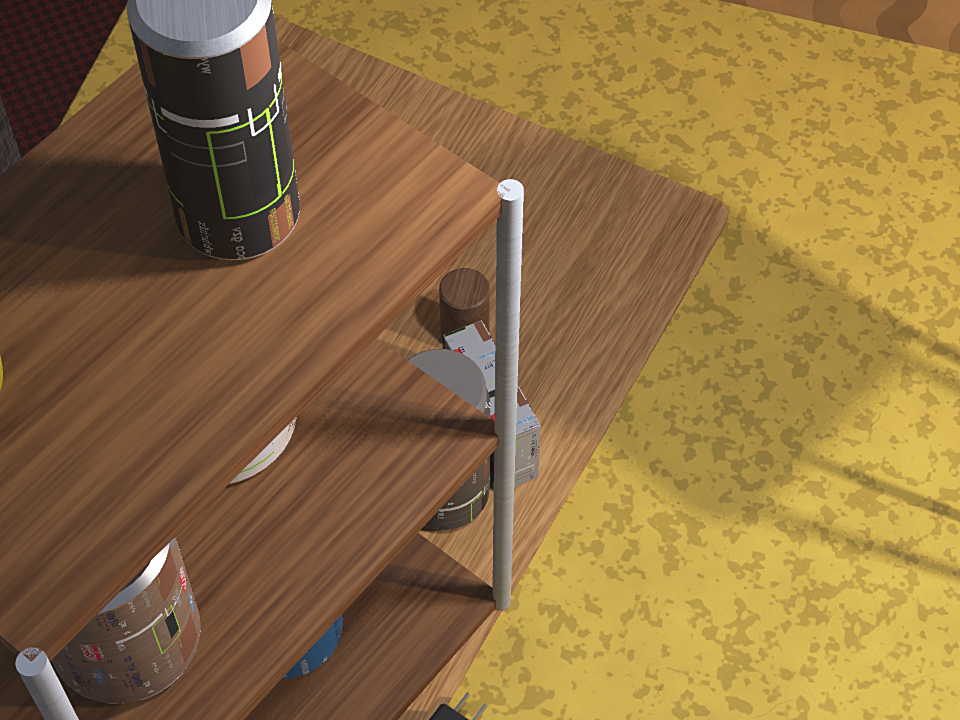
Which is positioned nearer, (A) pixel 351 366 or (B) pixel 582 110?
(A) pixel 351 366

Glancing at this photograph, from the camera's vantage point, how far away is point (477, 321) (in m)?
1.213

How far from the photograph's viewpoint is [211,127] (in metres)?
0.691

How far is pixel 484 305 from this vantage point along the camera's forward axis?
1.204 metres

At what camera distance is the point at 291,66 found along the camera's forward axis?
0.827 metres

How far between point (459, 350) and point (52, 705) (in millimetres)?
512

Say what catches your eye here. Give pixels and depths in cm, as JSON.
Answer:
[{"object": "cylinder", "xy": [463, 299], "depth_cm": 119.9}]

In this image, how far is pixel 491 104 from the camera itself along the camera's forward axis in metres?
1.366

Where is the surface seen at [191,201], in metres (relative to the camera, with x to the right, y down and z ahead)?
(-0.116, -0.064, 0.736)

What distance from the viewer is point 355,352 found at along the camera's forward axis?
75.3 cm

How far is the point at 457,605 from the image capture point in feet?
3.715

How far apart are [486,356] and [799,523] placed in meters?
0.230

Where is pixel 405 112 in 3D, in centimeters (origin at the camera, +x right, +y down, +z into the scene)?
(-5.6, -18.5, 135.9)

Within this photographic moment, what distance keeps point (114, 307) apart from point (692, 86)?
717mm

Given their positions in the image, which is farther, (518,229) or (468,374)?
(468,374)

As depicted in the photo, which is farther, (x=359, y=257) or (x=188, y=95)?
(x=359, y=257)

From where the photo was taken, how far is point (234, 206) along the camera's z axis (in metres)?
0.734

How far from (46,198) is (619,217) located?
595mm
